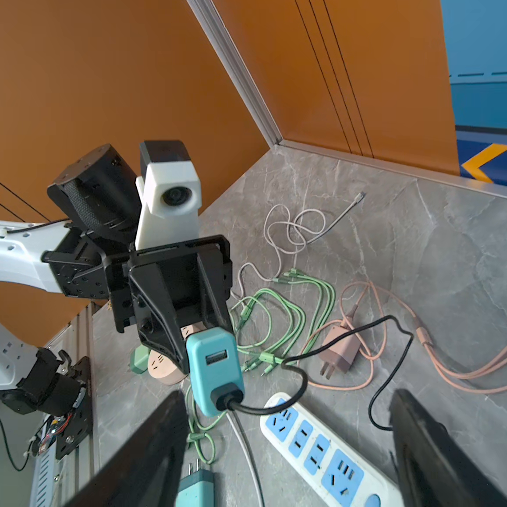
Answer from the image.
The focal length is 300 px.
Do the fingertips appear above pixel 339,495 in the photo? yes
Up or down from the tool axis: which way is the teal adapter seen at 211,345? down
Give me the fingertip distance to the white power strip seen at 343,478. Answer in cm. 26.6
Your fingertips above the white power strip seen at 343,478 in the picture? yes
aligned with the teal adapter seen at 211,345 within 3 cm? no
